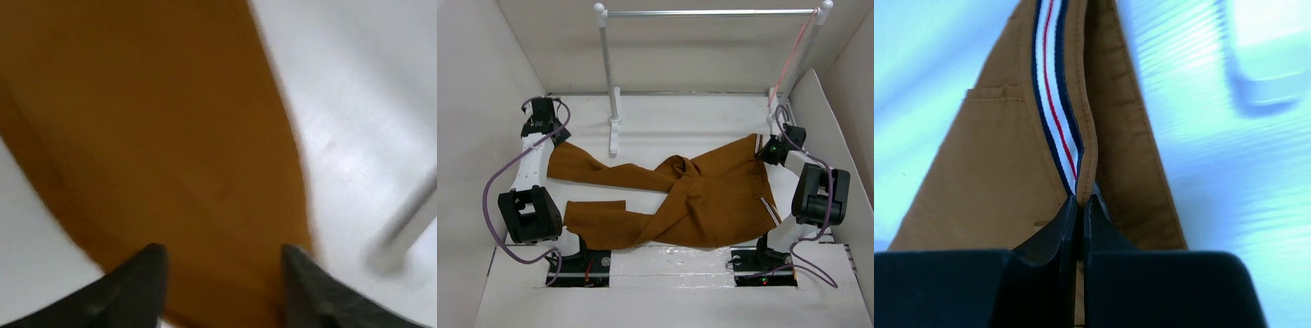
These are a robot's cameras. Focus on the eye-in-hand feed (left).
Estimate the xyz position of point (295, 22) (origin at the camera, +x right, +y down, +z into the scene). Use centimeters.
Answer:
(5.2, -9.4, 28.7)

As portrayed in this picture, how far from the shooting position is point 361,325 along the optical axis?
2.81 inches

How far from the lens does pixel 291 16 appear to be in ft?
0.938

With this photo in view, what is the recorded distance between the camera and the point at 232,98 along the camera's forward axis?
11.00 inches

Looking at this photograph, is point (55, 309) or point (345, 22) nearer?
point (55, 309)

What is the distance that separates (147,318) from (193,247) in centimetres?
17.2

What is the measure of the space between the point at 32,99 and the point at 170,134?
86 mm

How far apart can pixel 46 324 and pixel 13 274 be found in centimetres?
24.0

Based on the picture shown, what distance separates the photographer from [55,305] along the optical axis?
88 millimetres

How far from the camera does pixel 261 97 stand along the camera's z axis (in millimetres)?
282

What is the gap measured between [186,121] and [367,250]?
0.553 feet

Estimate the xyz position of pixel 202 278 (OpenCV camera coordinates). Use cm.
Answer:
(-1.1, 8.1, 29.0)

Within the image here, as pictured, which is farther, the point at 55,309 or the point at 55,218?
the point at 55,218

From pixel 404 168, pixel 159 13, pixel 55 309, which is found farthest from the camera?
pixel 404 168

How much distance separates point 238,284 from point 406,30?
21.5 cm

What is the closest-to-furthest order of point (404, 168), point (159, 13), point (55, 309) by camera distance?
point (55, 309) < point (159, 13) < point (404, 168)

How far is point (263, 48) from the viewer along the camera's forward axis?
283 mm

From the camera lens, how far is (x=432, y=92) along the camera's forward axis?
0.998ft

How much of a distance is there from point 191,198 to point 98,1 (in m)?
0.133

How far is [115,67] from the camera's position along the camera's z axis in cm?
26.9

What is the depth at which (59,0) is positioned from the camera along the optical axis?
0.852ft

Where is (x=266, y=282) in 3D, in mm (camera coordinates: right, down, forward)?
(35, 86, 296)
